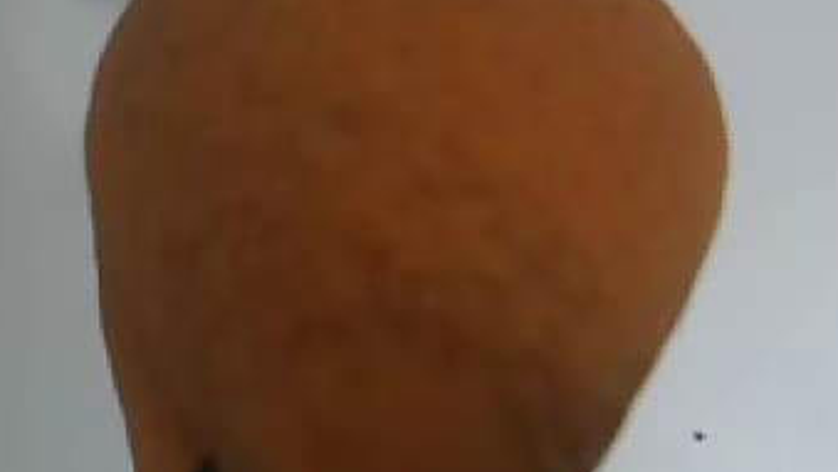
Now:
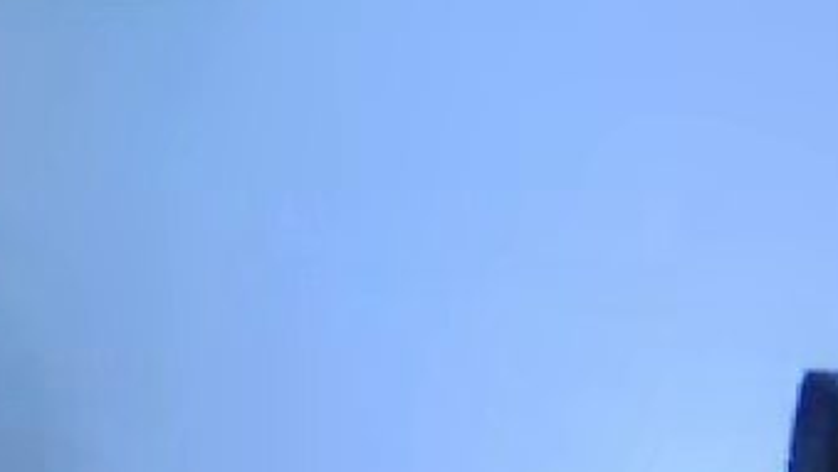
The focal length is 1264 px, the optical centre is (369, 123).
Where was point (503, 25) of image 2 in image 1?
out of view
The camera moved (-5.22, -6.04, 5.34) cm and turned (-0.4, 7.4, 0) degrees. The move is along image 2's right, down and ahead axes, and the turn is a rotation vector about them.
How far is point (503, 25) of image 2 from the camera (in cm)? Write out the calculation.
Same point in image 1: out of view, so can't triangulate
Depth by eye ≈ 28.6 cm
